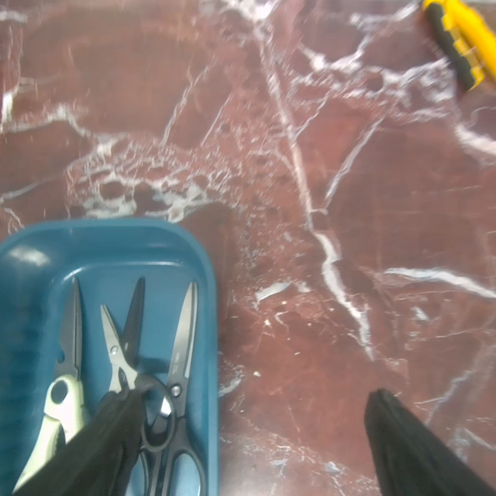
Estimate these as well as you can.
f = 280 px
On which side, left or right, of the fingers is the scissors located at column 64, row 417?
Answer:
left
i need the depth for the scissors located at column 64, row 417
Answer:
20.8cm
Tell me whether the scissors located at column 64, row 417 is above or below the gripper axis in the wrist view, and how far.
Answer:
down: 11.3cm
